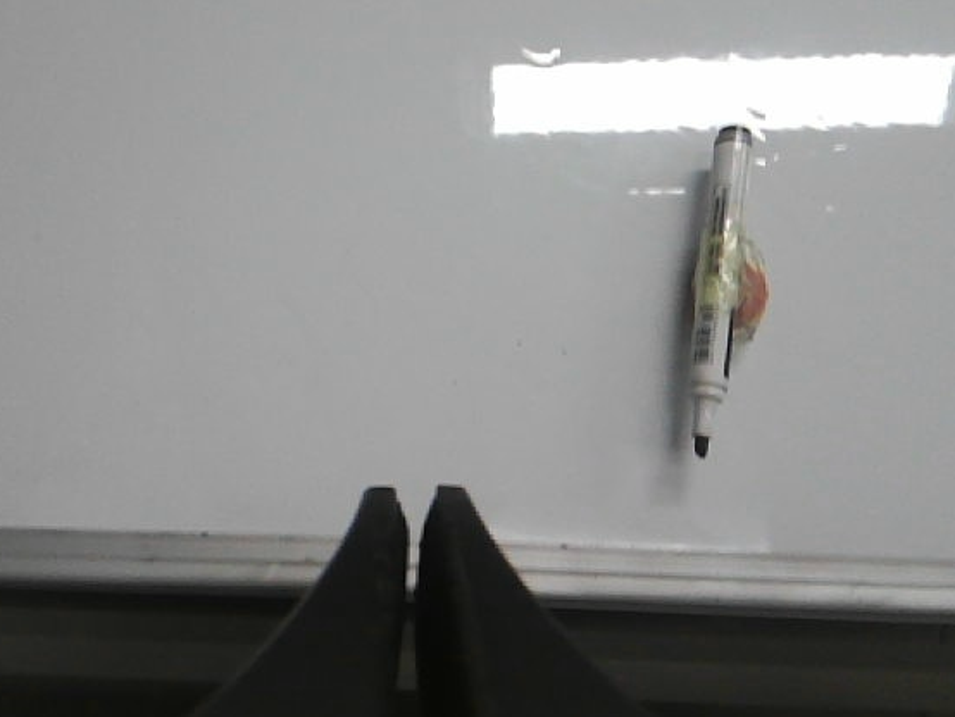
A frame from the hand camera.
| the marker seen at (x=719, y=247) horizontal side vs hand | right |
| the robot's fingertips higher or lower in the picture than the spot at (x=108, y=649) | higher |
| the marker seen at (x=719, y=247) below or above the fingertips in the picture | above |
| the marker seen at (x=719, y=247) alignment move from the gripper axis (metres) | right: 0.122, down: 0.023 |
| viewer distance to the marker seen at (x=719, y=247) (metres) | 0.332 |
